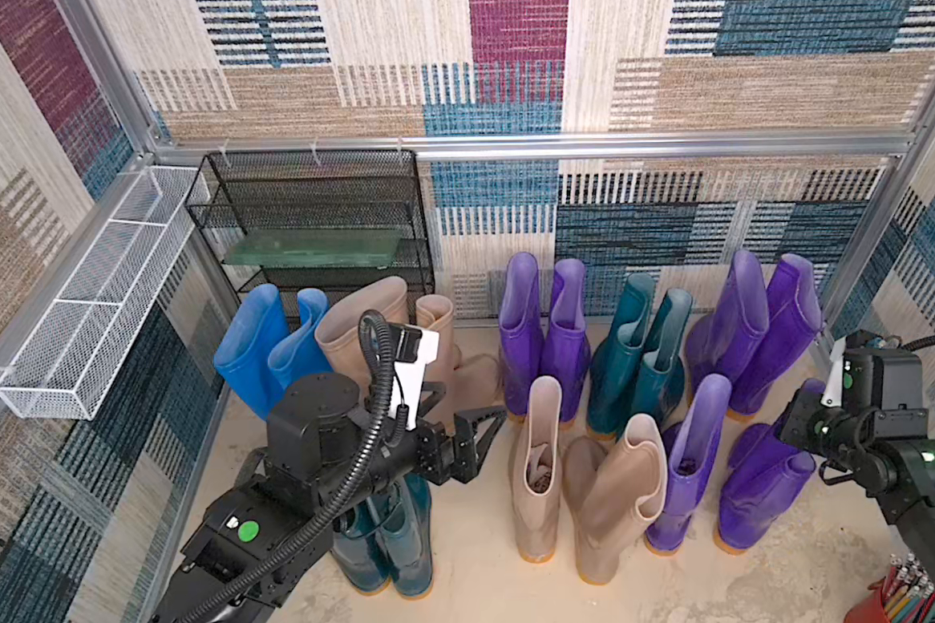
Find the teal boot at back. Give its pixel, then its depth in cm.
(613, 362), 86.5 cm
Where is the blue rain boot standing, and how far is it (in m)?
(253, 333), 0.842 m
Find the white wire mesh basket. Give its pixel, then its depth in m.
(66, 365), 0.720 m
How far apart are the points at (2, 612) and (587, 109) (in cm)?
99.6
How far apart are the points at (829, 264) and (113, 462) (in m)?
1.27
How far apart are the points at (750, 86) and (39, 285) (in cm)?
99.9
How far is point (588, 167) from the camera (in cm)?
101.5
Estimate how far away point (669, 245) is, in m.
1.15
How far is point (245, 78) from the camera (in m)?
0.88
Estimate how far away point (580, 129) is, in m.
0.96
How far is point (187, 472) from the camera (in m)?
1.06
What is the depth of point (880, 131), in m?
0.96
